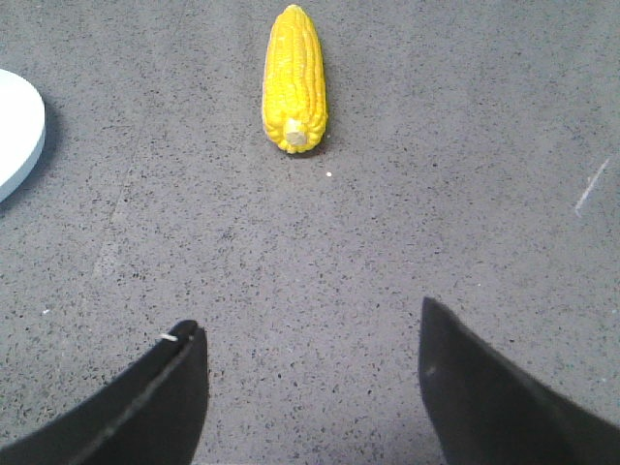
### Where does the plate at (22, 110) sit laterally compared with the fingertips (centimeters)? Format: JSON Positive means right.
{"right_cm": -23.5}

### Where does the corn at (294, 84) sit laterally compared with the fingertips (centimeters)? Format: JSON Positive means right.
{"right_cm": -1.5}

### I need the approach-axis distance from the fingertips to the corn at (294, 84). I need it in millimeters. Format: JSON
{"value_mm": 271}

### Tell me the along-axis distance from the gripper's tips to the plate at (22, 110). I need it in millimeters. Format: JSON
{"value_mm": 296}

